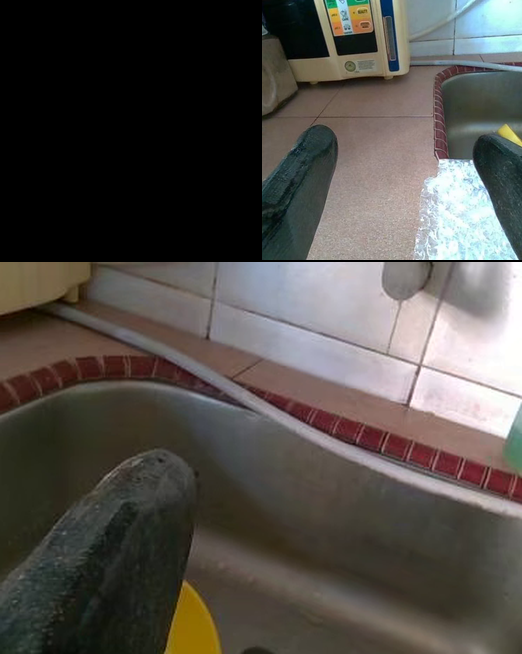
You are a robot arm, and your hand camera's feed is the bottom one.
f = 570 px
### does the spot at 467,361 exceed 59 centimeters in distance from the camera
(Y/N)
N.

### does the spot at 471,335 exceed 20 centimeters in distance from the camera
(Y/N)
Y.

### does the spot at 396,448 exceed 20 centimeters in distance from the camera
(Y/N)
Y.

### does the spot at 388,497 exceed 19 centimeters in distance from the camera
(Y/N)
Y.

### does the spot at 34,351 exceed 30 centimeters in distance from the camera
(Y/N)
Y.

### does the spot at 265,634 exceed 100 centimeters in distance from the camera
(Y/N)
N.

